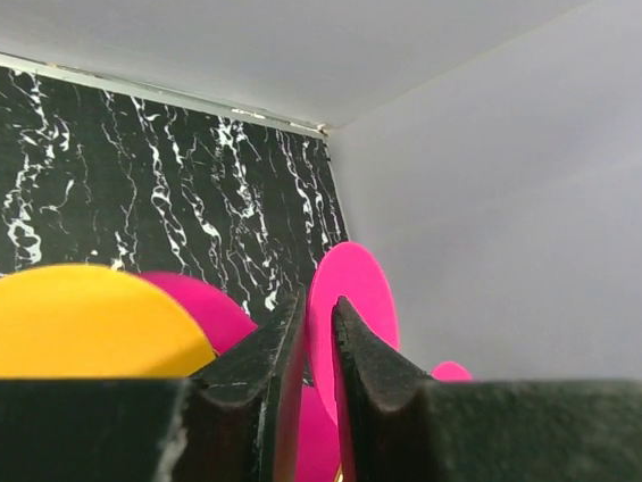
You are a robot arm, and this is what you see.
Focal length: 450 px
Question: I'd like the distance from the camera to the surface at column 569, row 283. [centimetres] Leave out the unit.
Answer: 64.6

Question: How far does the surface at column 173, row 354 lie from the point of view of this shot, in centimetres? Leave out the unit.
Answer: 11.3

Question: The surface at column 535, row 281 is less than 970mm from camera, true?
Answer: yes

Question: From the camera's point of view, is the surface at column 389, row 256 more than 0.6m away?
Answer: yes

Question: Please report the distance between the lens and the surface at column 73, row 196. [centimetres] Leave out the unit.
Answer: 45.4

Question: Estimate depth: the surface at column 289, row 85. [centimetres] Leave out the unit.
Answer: 69.9

